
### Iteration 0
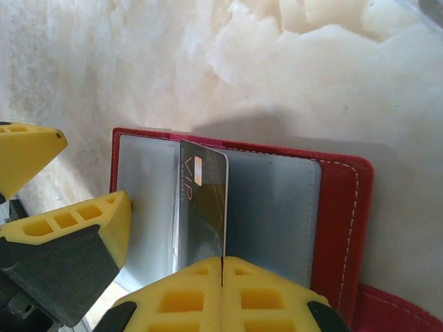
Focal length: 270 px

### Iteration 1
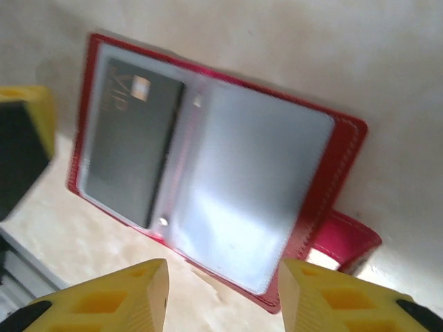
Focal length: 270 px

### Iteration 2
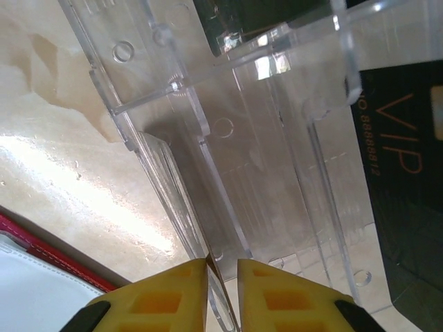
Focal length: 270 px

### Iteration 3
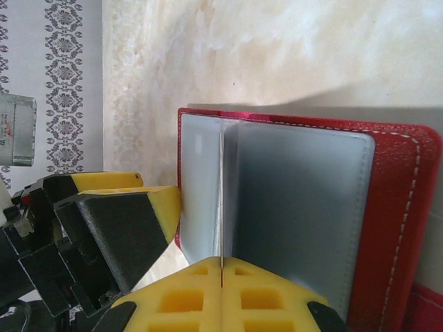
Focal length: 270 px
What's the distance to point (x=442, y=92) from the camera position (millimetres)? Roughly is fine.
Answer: Approximately 67 millimeters.
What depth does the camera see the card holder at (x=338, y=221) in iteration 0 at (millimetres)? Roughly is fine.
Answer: Approximately 85 millimeters.
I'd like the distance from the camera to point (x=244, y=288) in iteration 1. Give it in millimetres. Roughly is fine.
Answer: Approximately 149 millimeters.
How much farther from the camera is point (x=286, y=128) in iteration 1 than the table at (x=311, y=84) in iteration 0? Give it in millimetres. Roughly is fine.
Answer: 31 millimeters.
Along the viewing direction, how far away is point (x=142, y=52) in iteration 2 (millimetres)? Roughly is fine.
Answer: Approximately 104 millimeters.
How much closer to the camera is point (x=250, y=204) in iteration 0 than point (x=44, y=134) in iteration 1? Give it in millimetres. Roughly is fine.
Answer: 28 millimeters.
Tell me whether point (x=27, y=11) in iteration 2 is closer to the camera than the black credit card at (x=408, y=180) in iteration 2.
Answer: No.
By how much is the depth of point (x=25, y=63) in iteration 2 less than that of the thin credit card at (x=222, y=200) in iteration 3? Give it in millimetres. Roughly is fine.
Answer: 32 millimeters.
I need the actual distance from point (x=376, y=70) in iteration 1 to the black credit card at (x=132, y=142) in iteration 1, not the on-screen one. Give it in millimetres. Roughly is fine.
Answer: Approximately 123 millimeters.
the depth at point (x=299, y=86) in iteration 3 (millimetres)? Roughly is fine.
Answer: Approximately 106 millimeters.
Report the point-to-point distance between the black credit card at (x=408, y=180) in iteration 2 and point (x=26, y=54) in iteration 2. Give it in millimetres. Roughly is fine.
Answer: Approximately 131 millimeters.
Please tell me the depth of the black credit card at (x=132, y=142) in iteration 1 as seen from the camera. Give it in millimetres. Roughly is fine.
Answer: Approximately 153 millimeters.
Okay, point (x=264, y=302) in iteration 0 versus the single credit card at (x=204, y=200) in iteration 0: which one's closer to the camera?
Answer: Point (x=264, y=302) in iteration 0.
